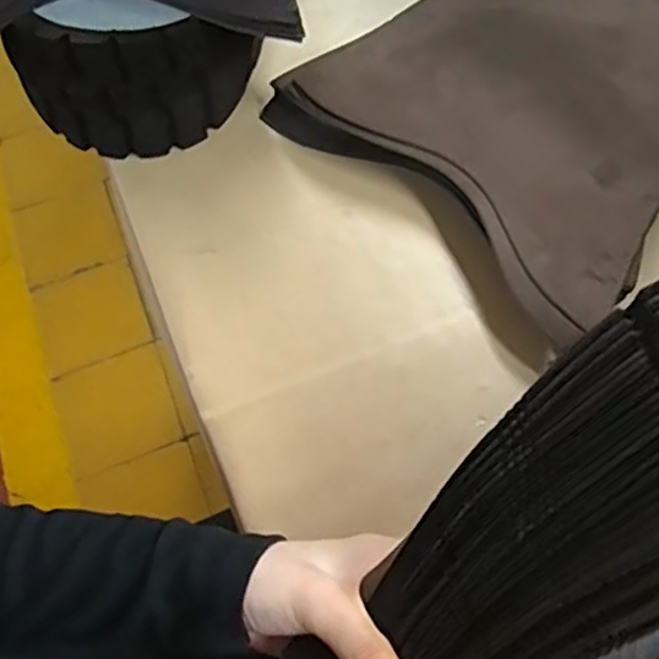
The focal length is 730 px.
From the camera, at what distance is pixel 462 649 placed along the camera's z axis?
27.9cm

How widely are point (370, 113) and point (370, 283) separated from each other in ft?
0.39

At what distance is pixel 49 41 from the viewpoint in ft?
1.55

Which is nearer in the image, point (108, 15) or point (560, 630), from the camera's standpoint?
point (560, 630)

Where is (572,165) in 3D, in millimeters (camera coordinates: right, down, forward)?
(154, -104, 459)

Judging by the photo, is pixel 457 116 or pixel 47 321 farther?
pixel 47 321

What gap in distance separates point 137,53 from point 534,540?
0.37 meters

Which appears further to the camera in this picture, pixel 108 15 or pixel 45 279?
pixel 45 279

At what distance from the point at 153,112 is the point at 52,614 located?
317mm

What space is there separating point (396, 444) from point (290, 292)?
0.404ft

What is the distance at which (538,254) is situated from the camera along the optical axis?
0.43m

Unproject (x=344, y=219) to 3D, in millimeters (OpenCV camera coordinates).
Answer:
(11, -77, 506)

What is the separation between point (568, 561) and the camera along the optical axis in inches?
10.02

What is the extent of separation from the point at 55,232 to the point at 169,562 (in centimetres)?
116.9

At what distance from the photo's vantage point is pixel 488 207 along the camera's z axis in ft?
1.49

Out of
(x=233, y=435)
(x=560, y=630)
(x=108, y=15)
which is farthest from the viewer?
(x=108, y=15)

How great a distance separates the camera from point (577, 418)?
261 mm

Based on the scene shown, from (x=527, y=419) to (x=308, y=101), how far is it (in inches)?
12.47

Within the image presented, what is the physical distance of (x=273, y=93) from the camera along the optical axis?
21.40 inches

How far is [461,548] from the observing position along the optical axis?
0.932 ft

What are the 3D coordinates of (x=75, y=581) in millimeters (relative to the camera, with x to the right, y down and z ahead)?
(-125, 123, 362)

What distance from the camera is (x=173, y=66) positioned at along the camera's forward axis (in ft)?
1.56

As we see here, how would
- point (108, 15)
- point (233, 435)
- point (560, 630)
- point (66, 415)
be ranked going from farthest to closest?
1. point (66, 415)
2. point (108, 15)
3. point (233, 435)
4. point (560, 630)
